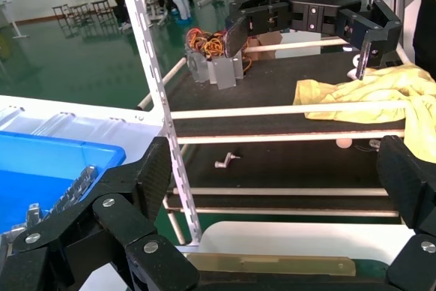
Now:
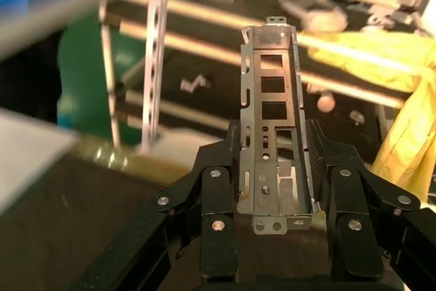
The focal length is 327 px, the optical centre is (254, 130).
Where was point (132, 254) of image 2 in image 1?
on the gripper
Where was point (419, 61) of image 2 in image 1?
[400, 91]
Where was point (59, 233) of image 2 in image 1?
out of view
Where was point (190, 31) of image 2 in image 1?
[204, 127]
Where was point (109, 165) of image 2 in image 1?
hidden
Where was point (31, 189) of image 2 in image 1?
out of view
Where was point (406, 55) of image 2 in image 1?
[386, 90]
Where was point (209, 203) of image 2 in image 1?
on the gripper
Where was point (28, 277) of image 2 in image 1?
out of view
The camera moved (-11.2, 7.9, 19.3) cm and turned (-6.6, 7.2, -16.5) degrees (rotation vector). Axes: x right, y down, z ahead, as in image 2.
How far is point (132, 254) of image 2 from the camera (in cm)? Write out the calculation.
Same point in image 1: it moves with the camera, so can't triangulate
Depth by eye ≈ 8.5 cm
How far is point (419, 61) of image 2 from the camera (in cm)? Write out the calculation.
Same point in image 1: (400, 91)
Lens distortion: small
Corrected for the turn = (400, 91) rotated by (6.6, -7.2, 16.5) degrees = (365, 92)
Shift in x = 365 - 419 = -54 px
Pixels from centre = 365 - 254 = 111 px
Depth = (focal length · move right - pixels from centre · move ahead) / shift = (327 · (-11.2) - 111 · 19.3) / (-54) = (-3662.4 - 2142.3) / (-54) = -5804.7 / (-54) = 107.5 cm
